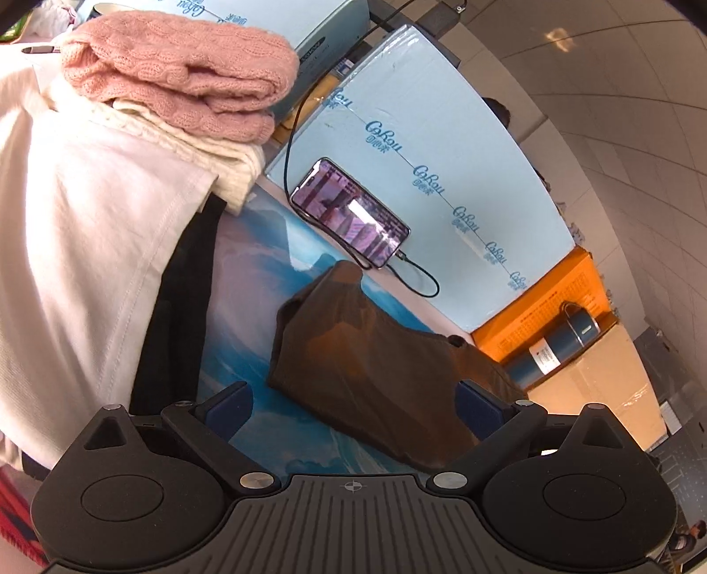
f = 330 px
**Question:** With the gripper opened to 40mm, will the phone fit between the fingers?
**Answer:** no

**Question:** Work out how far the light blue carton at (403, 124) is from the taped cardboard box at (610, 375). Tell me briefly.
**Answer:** Estimated: 640mm.

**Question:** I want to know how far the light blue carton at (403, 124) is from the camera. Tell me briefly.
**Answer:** Somewhere near 361mm.

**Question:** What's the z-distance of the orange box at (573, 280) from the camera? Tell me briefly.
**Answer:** The orange box at (573, 280) sits about 512mm away.

